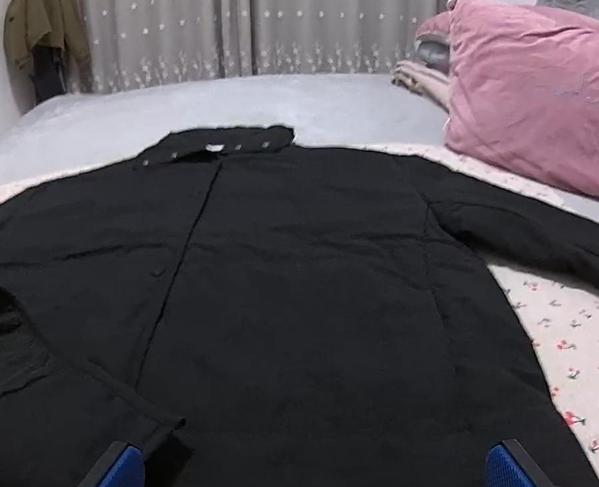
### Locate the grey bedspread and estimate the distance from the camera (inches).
(247, 103), 43.8 inches

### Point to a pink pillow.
(581, 123)

